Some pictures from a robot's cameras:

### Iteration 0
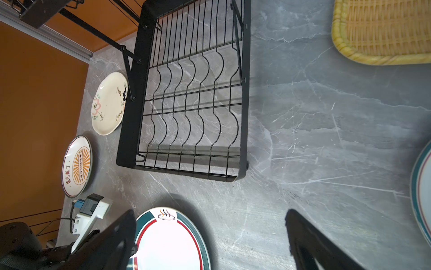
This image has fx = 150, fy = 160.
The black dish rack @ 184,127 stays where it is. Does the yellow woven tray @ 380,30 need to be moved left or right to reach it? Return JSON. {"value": "left"}
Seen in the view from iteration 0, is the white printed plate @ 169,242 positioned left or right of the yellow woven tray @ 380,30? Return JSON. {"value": "left"}

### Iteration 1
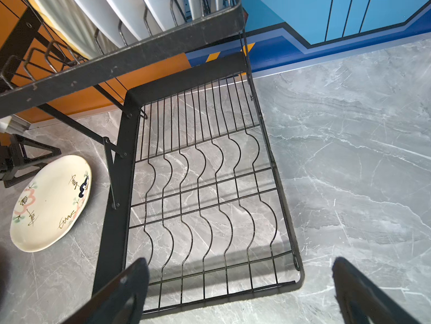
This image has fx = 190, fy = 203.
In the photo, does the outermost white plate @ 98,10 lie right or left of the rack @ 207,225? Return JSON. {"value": "left"}
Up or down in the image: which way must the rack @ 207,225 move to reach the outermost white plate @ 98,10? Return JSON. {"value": "up"}
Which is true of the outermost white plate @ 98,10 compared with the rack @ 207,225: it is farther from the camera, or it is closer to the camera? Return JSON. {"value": "closer"}
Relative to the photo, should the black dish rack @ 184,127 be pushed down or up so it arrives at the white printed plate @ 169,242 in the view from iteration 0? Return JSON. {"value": "down"}
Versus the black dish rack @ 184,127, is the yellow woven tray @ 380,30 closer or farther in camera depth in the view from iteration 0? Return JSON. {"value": "closer"}
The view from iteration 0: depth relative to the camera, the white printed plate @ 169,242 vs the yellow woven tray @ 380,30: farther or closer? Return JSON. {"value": "farther"}
